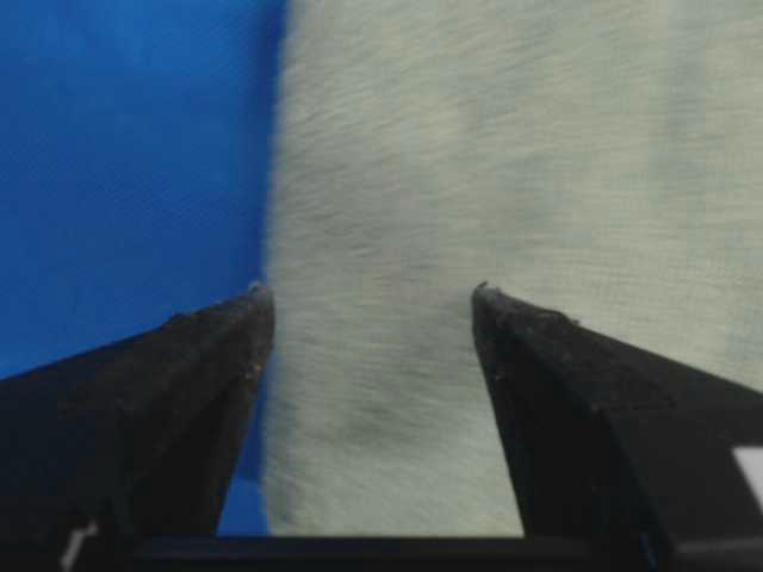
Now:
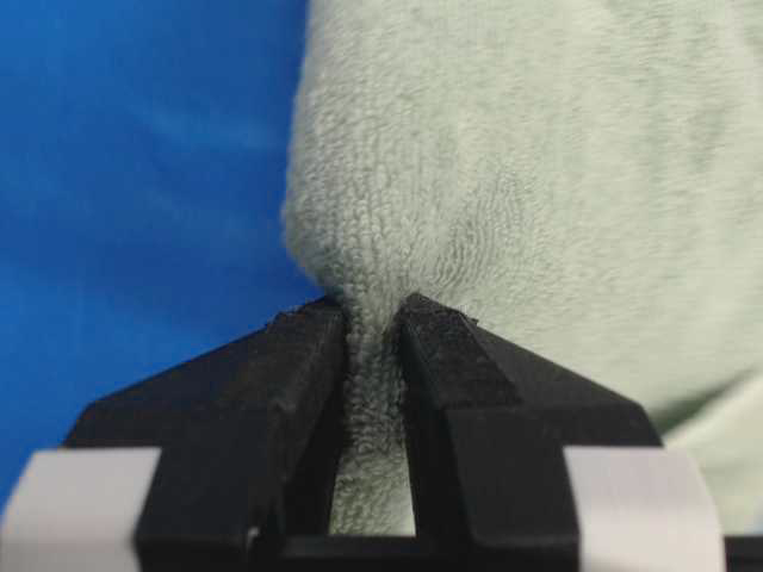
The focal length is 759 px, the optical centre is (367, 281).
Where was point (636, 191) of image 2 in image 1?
out of view
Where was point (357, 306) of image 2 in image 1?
moved
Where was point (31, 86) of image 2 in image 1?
out of view
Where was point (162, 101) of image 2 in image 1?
out of view
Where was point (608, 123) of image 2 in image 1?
out of view
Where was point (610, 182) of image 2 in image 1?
out of view
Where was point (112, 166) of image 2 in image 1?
out of view
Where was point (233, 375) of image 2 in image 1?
on the gripper
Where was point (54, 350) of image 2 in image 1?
out of view
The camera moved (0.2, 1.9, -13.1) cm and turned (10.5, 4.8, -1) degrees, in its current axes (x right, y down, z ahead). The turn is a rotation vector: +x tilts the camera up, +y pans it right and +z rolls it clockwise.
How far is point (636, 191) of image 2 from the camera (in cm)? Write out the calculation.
Match in image 1: out of view, so can't triangulate
Depth by eye ≈ 27.1 cm
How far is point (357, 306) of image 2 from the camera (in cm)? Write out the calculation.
Match in image 1: it moved, so can't triangulate
Depth by eye ≈ 14.0 cm
